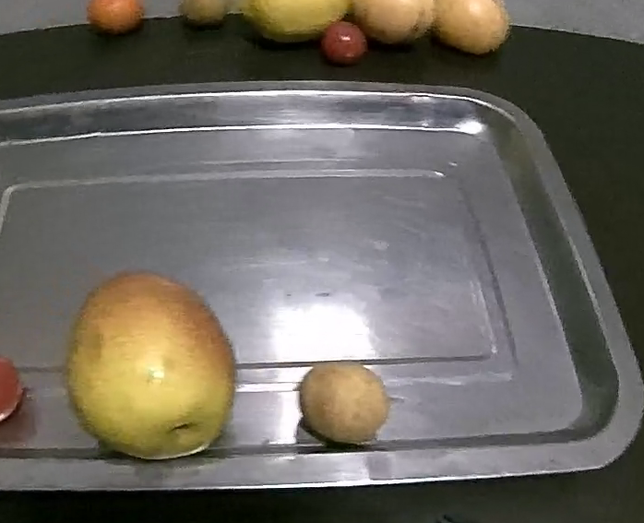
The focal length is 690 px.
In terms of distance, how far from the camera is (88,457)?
0.682ft

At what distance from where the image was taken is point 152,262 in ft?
0.891

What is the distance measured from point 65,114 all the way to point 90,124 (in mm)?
14

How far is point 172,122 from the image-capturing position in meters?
0.322

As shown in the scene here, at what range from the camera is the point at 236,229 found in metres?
0.286

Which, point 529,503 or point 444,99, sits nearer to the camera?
point 529,503

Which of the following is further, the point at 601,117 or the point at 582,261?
the point at 601,117

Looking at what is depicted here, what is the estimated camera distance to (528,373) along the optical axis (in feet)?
0.823

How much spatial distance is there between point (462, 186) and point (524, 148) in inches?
1.50

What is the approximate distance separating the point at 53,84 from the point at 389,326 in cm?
23.1

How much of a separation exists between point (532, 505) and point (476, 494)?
2.1 cm

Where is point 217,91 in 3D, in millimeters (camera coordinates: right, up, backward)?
(-48, 82, -321)

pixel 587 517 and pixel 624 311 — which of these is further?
pixel 624 311

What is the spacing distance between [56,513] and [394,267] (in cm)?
15.9

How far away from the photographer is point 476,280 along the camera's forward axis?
0.278 m

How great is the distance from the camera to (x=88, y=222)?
0.284 metres

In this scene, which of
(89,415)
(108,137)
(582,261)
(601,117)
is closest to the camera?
(89,415)

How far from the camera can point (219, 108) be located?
1.058ft

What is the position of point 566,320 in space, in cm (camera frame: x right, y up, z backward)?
(9.9, -2.1, -26.7)

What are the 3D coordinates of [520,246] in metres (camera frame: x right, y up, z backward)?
(0.086, 0.008, -0.293)

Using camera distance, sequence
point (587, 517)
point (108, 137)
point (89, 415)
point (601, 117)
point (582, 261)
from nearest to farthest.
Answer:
point (89, 415) → point (587, 517) → point (582, 261) → point (108, 137) → point (601, 117)

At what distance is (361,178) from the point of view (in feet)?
1.019

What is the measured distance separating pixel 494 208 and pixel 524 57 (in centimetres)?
14.1
